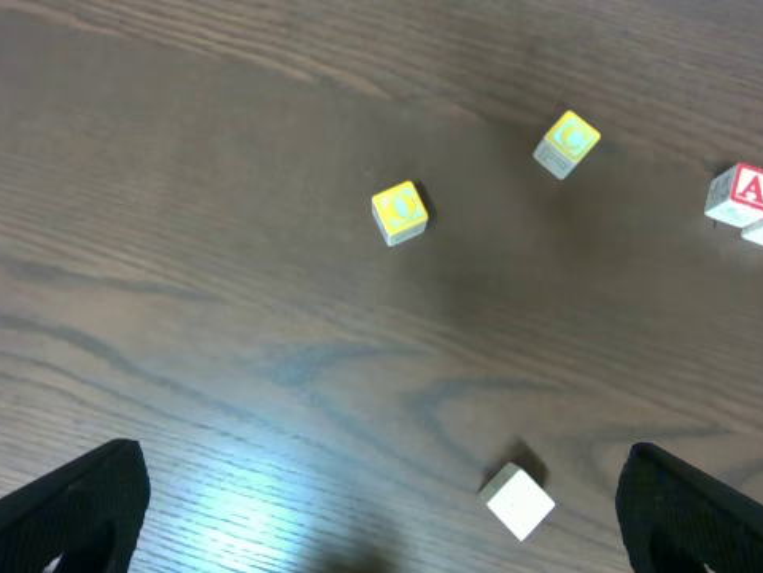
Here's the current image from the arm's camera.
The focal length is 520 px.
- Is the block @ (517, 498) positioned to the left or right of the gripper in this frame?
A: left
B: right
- B: right
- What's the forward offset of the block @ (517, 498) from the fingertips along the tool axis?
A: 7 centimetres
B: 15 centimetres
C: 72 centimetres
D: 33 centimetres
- B: 15 centimetres
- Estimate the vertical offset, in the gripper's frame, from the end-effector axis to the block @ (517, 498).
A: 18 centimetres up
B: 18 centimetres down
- B: 18 centimetres down
